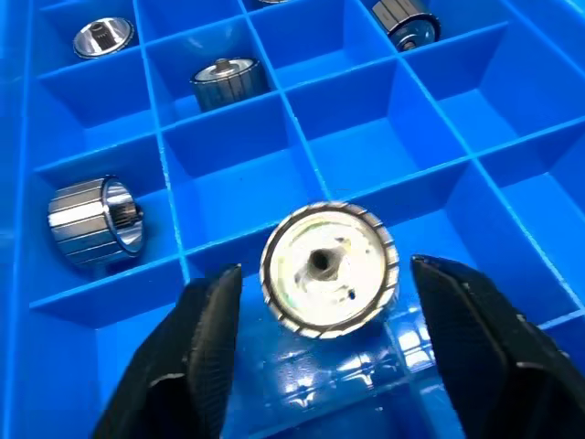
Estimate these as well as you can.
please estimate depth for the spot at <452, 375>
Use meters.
0.083

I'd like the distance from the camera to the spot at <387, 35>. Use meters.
0.165

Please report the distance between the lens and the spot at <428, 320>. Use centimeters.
10.2

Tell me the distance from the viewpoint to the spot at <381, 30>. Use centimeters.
15.5

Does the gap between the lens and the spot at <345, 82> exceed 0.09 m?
yes

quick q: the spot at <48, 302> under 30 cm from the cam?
yes

